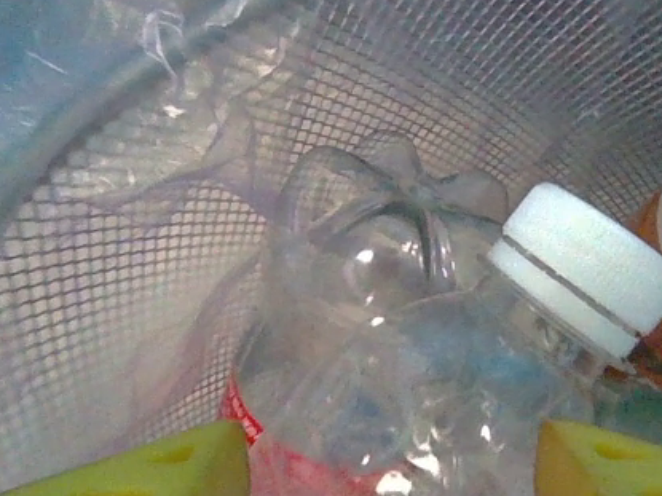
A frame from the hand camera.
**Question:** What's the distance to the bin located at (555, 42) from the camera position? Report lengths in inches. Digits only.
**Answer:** 5.4

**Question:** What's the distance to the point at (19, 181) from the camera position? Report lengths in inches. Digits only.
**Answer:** 4.0

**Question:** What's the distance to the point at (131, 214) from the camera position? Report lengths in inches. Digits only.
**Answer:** 4.8

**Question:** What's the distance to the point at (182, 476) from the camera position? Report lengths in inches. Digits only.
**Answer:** 3.0

